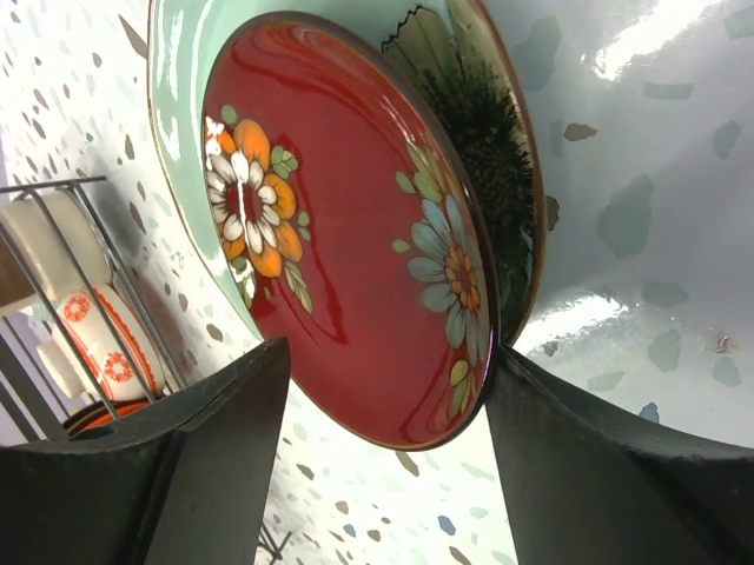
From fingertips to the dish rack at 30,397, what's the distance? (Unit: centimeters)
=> 24.8 centimeters.
